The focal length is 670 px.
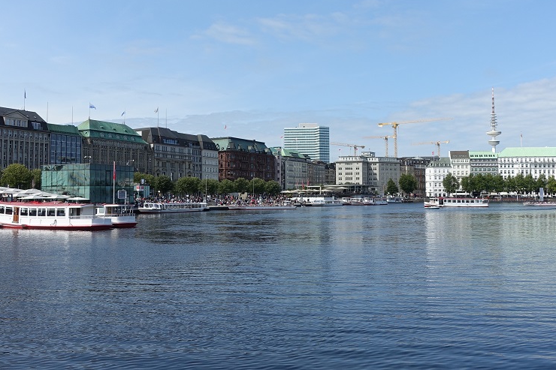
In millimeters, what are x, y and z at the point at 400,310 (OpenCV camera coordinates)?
(5746, 5913, 31587)

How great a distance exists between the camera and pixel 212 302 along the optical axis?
34.2 m

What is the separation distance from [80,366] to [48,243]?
56794 mm

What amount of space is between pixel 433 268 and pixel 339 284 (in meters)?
11.0

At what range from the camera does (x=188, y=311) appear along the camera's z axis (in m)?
31.7

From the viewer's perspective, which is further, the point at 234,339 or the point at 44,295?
the point at 44,295

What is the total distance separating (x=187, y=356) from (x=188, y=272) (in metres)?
24.6

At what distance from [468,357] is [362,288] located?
16.3 meters

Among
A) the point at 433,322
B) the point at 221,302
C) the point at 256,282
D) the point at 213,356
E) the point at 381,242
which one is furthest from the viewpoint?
the point at 381,242

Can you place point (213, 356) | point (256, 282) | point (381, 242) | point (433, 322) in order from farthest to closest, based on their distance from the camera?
point (381, 242) → point (256, 282) → point (433, 322) → point (213, 356)

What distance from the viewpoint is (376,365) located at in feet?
72.2

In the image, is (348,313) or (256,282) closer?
(348,313)

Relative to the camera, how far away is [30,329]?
1115 inches

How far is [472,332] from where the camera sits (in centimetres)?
2678

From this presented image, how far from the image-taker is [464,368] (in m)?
21.6

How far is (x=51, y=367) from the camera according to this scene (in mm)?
22447

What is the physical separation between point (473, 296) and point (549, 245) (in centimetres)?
3712

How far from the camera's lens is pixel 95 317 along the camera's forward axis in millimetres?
30891

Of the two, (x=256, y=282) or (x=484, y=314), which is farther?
(x=256, y=282)

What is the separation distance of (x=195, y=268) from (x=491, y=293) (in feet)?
74.1

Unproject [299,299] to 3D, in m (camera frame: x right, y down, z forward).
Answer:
(1.12, 5.96, 35.06)

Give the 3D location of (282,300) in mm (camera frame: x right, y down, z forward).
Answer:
(261, 5965, 34676)

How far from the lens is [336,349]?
79.2 ft
